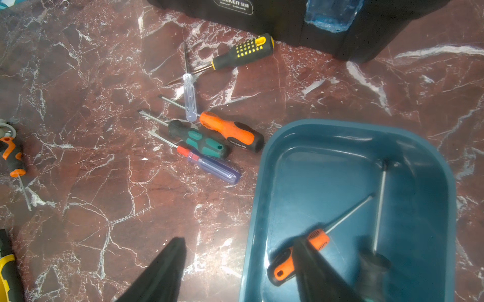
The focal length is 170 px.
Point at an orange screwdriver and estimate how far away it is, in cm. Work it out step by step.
Pixel: (236, 131)
Edge pixels: (225, 138), (234, 121)
Apparent span = sqrt((234 - 225)^2 + (138 - 121)^2) = 19 px
Actual span ≈ 2.5 cm
Depth = focal length * actual span / apparent span = 170 * 2.5 / 19 = 22.4 cm
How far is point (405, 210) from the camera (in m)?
0.178
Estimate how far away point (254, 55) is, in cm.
24.5
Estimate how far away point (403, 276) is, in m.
0.170
